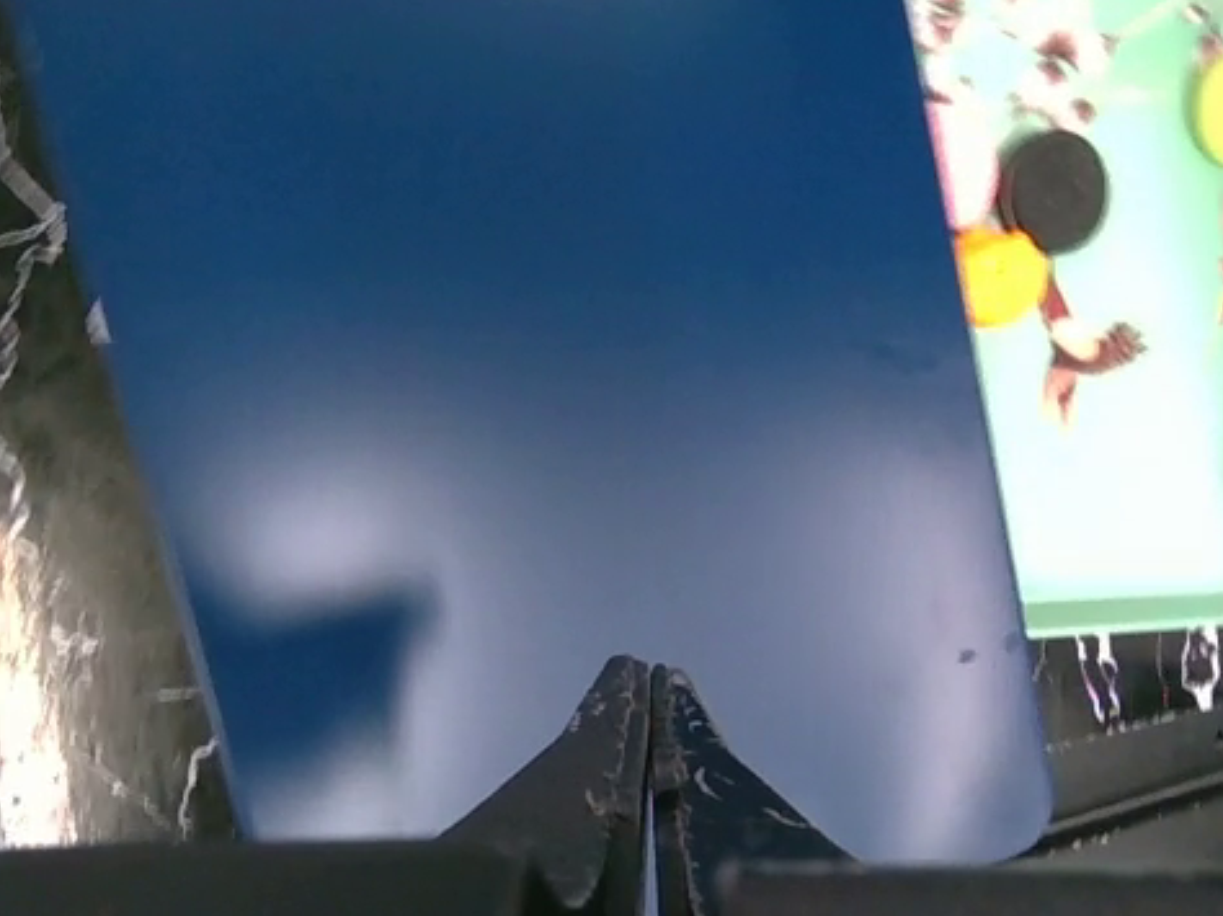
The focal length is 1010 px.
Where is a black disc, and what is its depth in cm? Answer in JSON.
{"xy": [1053, 187], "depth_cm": 37.2}
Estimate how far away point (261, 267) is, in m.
0.203
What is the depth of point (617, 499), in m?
0.236
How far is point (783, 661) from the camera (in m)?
0.254
